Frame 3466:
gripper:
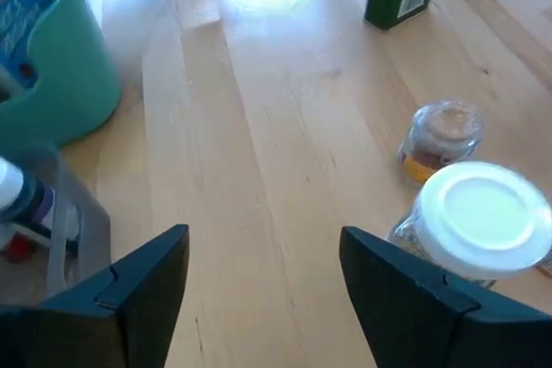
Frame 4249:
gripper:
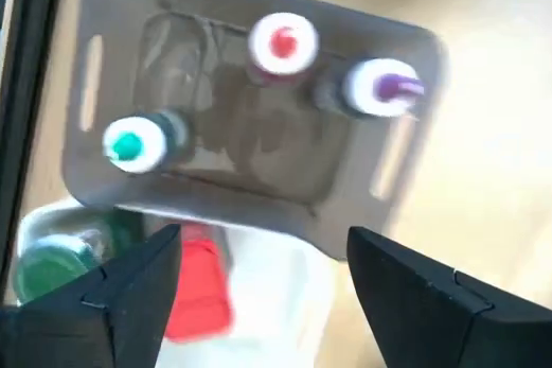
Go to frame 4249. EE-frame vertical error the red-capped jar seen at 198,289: Down 3.0 in
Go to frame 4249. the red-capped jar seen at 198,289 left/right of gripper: Left
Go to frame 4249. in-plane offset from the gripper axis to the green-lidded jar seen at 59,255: Left 3.9 in and down 1.7 in
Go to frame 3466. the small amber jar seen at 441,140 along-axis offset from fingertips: 4.2 in
